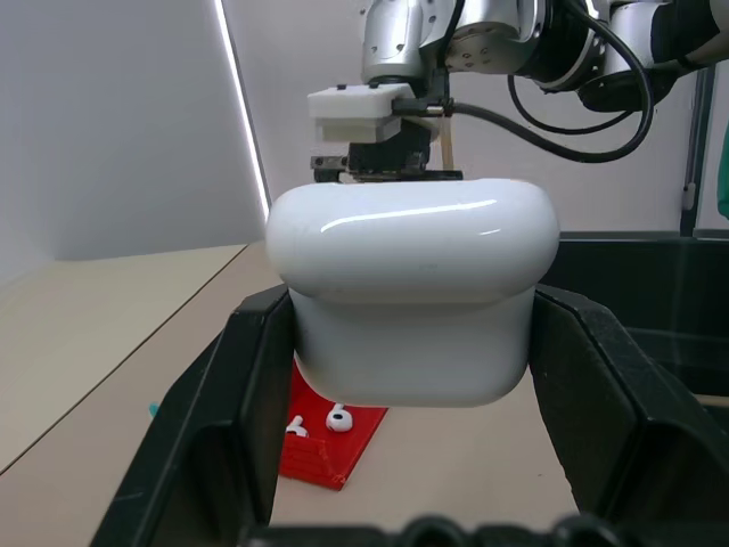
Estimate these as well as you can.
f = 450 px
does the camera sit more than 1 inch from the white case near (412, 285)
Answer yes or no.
yes
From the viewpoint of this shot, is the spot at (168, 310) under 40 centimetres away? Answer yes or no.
no
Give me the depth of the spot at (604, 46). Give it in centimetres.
approx. 30.5 centimetres
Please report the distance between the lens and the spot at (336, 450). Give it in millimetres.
approx. 280 millimetres
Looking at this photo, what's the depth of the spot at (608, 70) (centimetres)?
approx. 30.8 centimetres
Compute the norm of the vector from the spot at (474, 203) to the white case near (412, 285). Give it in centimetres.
approx. 1.7 centimetres
